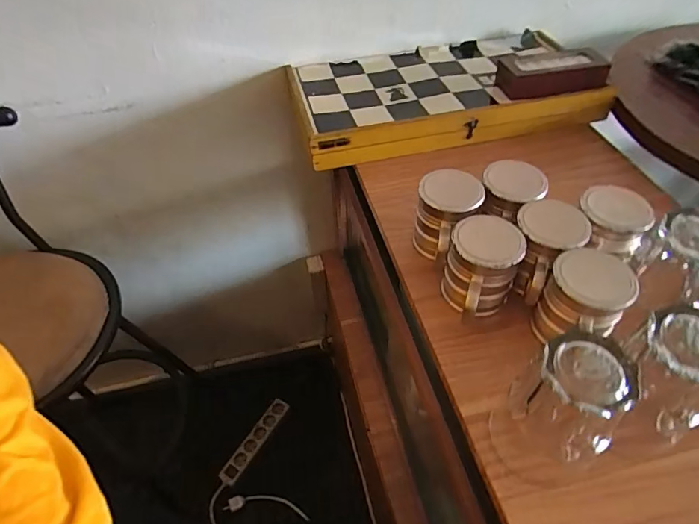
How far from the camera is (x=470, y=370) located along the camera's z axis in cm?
45.1

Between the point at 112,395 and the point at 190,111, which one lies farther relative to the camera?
the point at 112,395

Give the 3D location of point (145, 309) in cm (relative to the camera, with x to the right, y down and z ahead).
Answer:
(-52.7, 12.2, 114.0)

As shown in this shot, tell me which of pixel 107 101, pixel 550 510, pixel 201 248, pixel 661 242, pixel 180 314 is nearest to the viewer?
pixel 550 510

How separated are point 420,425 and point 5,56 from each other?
37.08 inches

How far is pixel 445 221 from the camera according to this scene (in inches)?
19.43

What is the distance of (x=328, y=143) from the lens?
0.642m

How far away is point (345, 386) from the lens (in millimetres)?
1373

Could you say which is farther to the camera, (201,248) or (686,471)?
(201,248)

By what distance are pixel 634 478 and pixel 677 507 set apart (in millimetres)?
34

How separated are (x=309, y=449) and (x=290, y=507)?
6.09 inches

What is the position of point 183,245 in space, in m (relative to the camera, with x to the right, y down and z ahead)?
(-0.397, -0.040, 1.055)

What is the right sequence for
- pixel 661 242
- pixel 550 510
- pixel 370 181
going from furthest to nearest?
pixel 370 181
pixel 661 242
pixel 550 510

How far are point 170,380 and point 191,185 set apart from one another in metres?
0.705

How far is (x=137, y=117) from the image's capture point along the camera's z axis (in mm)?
817

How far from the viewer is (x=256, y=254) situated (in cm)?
111.5

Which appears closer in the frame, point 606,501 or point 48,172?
point 606,501

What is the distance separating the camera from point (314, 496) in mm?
1215

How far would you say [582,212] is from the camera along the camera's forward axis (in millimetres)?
472

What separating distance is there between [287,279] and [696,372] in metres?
1.038

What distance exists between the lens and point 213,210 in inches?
40.02

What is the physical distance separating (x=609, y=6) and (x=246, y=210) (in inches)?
38.27

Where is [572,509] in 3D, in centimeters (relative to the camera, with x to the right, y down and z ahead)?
(18.4, 20.4, 36.4)
